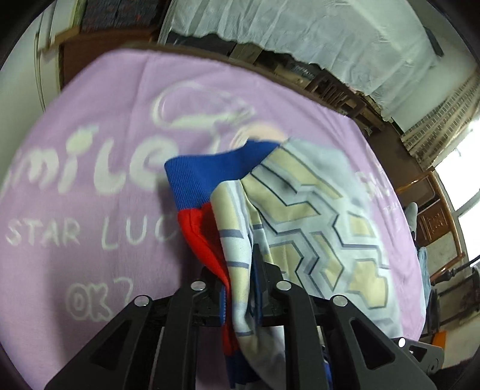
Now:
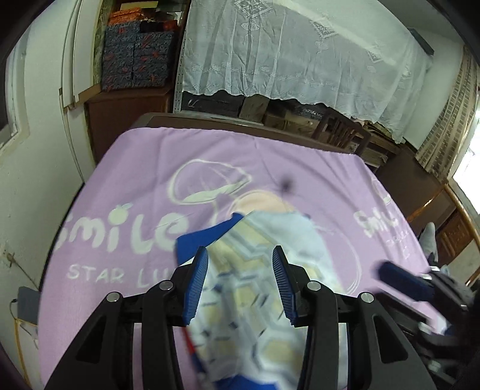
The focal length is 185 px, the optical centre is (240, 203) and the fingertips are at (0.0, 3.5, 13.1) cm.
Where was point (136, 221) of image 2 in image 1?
[104, 148]
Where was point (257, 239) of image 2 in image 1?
[302, 176]
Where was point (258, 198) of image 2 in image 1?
[268, 131]
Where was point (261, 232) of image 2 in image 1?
[307, 167]
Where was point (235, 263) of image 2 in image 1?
[270, 210]
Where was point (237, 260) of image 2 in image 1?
[273, 205]
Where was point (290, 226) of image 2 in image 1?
[339, 165]
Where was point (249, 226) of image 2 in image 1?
[291, 156]
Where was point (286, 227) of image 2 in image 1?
[335, 164]
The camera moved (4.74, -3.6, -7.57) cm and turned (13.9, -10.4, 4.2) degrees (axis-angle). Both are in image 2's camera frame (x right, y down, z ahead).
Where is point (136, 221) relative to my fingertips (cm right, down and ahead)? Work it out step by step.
In image 1: (104, 148)
Lens distortion: too large to triangulate
Depth ~ 25.1 cm
Right of the camera ~ -16.0 cm
Down from the camera ~ 2.7 cm
Offset = (right, down, depth) - fingertips = (-16.0, 2.7, 25.1) - (0.0, 3.5, 13.1) = (-16.0, -0.8, 12.0) cm
Between the fingers? no
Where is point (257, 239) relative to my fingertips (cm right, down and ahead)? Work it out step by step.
In image 1: (302, 176)
Lens distortion: small
Corrected for the turn = (302, 176) rotated by (-13.9, 10.4, -4.2) degrees = (341, 215)
Disparity in x = 341 - 257 = 84 px
Pixels from centre = 341 - 240 = 101 px
Depth = (focal length * move right - pixels from centre * move ahead) / disparity = (185 * 4.74 - 101 * (-7.57)) / 84 = (876.9 - (-764.57)) / 84 = 1641.47 / 84 = 19.5 cm
Right of the camera = (x - centre x) * depth / focal length = (257 - 240) * 19.5 / 185 = 1.8 cm
Down from the camera = (y - centre y) * depth / focal length = (239 - 203) * 19.5 / 185 = 3.8 cm
Offset = (right, down, depth) - fingertips = (1.8, 3.8, 19.5) - (0.0, 3.5, 13.1) = (1.8, 0.3, 6.4) cm
Between the fingers? no
